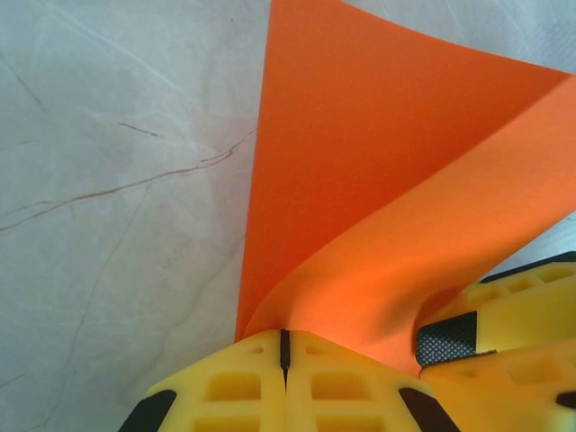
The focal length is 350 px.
* **the surface at column 254, row 272 vs the surface at column 174, row 395 closest:** surface at column 174, row 395
* **range to the surface at column 239, row 87 (cm):** 7.4
* **estimated depth of the surface at column 87, row 220 (cm):** 6.4
* **viewer distance to the surface at column 373, row 84 (cm):** 8.9
* **lens-to-surface at column 36, row 341 distance (cm):** 6.4
* **d(the surface at column 112, row 73, the surface at column 239, row 87) (cm):** 2.4
* **camera depth of the surface at column 112, row 73 (cm):** 6.1
